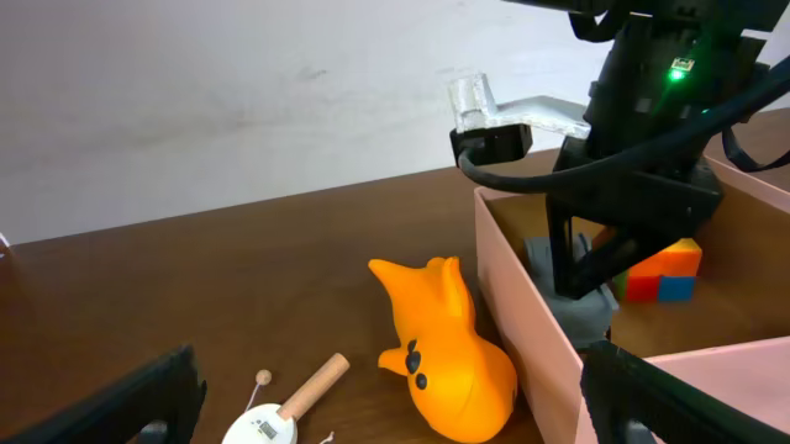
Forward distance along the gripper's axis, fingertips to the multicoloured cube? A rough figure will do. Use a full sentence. Only counting the approach direction, the multicoloured cube is forward of the fingertip plane by 196 millimeters.
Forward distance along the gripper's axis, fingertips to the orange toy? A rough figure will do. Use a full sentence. Only counting the approach direction, the orange toy is forward of the fingertip plane by 94 millimeters.
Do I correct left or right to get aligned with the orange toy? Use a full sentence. From the hand's current position, the orange toy is to the right.
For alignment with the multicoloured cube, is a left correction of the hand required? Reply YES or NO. NO.
